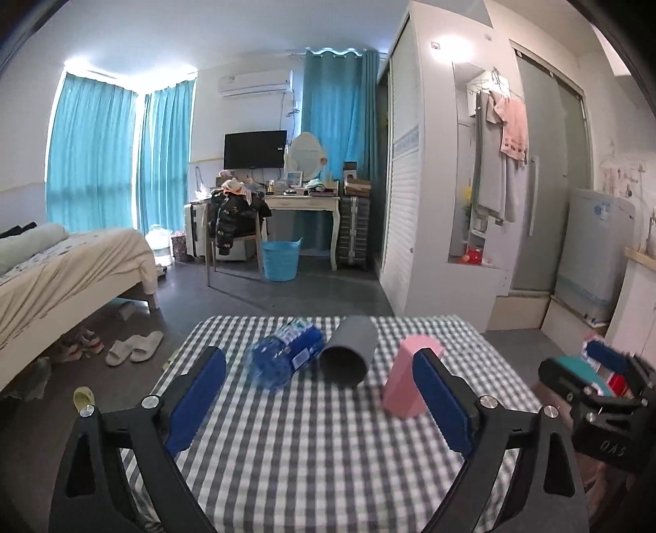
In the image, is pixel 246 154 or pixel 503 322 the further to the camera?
pixel 246 154

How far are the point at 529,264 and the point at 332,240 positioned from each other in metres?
1.727

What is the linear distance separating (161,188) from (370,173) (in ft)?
8.967

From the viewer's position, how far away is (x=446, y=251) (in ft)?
3.924

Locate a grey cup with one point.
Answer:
(349, 354)

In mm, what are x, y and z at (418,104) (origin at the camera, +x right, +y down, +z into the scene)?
(533, -938, 1017)

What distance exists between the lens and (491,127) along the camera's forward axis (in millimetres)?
893

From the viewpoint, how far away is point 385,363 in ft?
1.257

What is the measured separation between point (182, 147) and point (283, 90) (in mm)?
1507

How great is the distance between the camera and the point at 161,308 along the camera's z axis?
5.131 feet

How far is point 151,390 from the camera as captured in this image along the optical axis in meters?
0.855

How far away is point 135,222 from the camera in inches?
113.85

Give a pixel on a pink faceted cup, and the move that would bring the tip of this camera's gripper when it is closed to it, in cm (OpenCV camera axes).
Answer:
[404,379], offset (10.0, 7.9, 13.5)

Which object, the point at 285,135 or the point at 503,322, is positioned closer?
the point at 503,322

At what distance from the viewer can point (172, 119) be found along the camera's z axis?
8.131ft

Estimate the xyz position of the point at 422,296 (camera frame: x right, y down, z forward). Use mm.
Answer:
(566, 81, 1297)

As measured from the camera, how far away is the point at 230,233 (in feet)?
5.564

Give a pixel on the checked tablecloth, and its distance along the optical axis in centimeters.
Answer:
[311, 442], 24.3 centimeters

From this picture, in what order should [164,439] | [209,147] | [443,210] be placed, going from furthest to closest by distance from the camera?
[209,147], [443,210], [164,439]

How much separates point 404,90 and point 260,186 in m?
1.820
